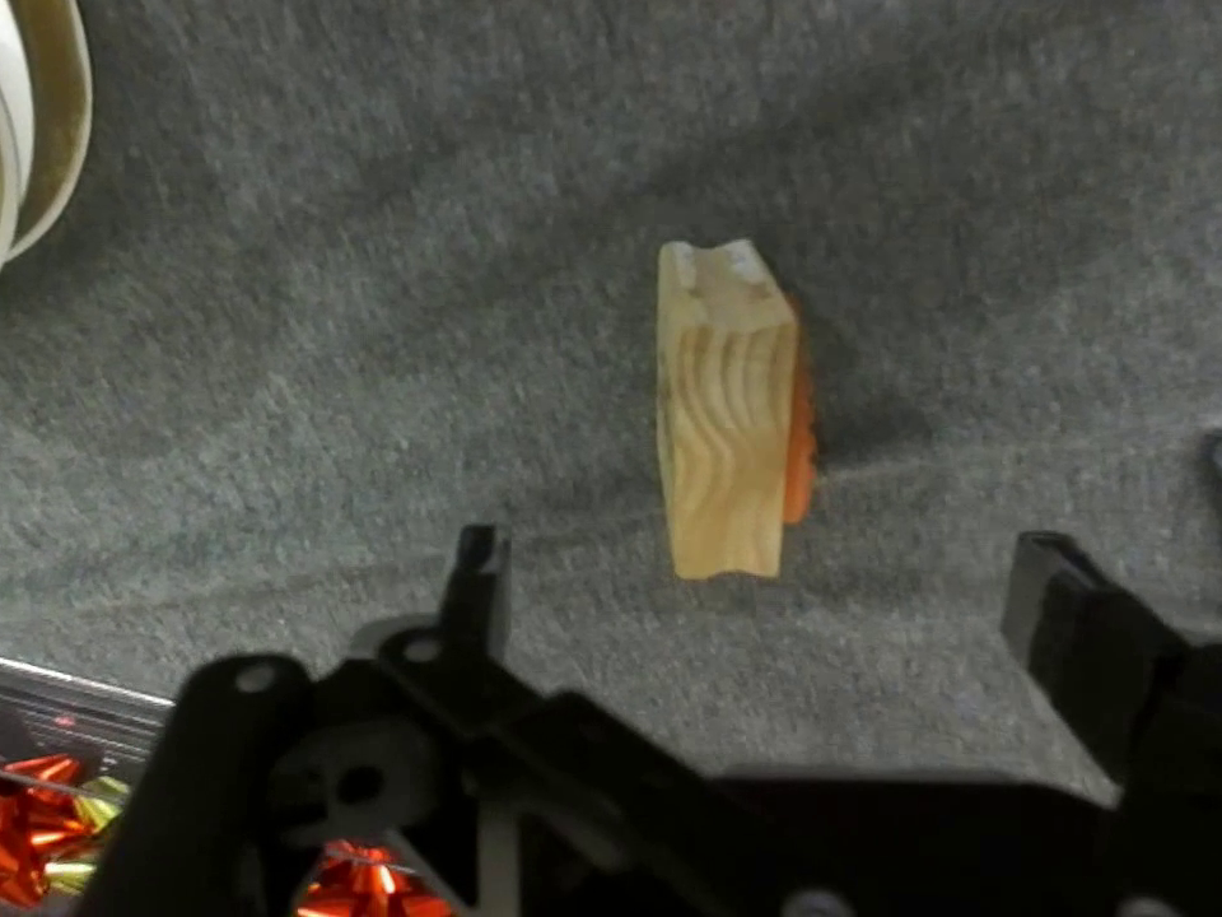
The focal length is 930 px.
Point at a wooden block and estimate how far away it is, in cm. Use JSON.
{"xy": [727, 432], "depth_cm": 17.5}
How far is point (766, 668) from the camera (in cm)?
25.3
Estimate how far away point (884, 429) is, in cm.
21.7
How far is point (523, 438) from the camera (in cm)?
22.2
